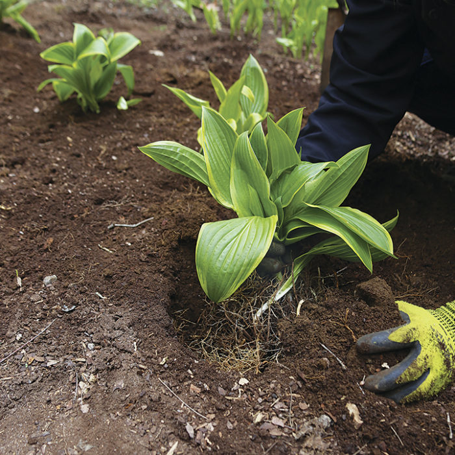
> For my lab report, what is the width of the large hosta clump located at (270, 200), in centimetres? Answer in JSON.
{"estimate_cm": 32.4}
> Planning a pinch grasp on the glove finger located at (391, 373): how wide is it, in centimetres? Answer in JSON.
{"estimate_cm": 2.4}
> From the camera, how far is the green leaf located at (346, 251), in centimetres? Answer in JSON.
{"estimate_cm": 74.2}
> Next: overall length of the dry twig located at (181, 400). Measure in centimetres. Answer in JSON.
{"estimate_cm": 7.2}
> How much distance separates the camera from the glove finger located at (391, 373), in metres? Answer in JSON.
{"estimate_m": 0.669}
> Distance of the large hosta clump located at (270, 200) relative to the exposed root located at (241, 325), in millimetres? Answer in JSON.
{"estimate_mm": 167}
